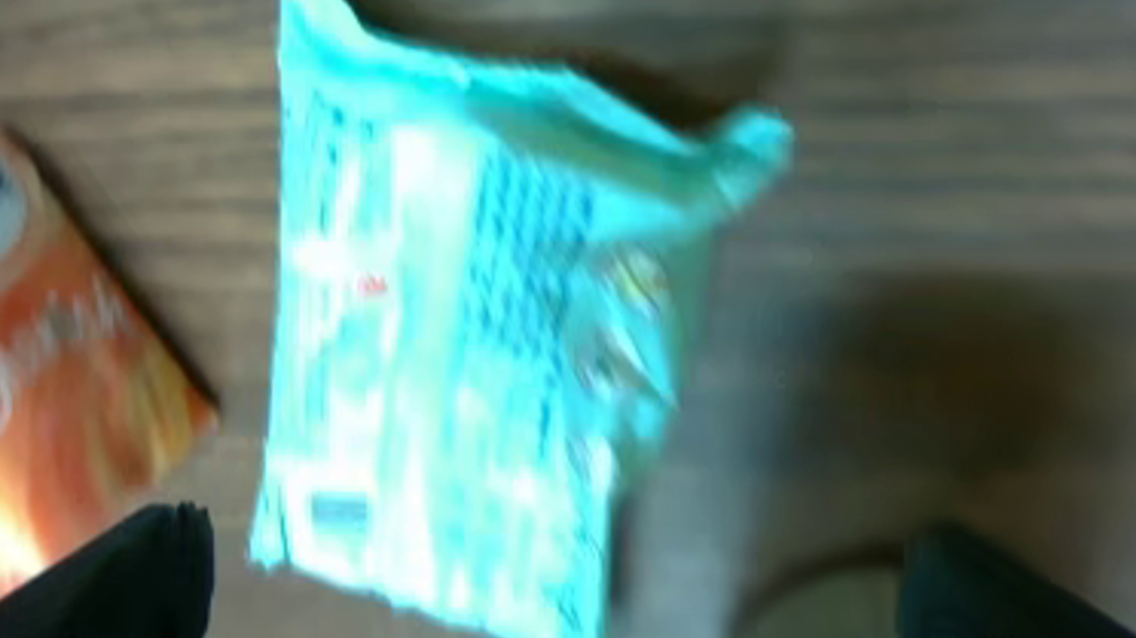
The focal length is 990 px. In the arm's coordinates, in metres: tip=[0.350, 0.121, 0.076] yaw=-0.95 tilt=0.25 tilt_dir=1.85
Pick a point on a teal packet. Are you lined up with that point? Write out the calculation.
Teal packet: at (505, 215)
Spot straight below the gripper: (644, 305)
Error right in the picture ≈ -0.021 m
Error up in the picture ≈ 0.013 m
Picture right, in the arm's axes = (cos(yaw), sin(yaw)) = (cos(-0.95), sin(-0.95)) = (0.582, -0.813)
Picture up, in the arm's axes = (-sin(yaw), cos(yaw)) = (0.813, 0.582)
Move = error right × picture right + error up × picture up = -0.021 × (0.582, -0.813) + 0.013 × (0.813, 0.582) = (-0.002, 0.025) m
Target = tip + move = (0.350, 0.121) + (-0.002, 0.025) = (0.348, 0.146) m
Distance to move = √((-0.002)² + 0.025²) = 0.025 m
Lined up (within 0.02 m)? 0.025 ≥ 0.02, so no
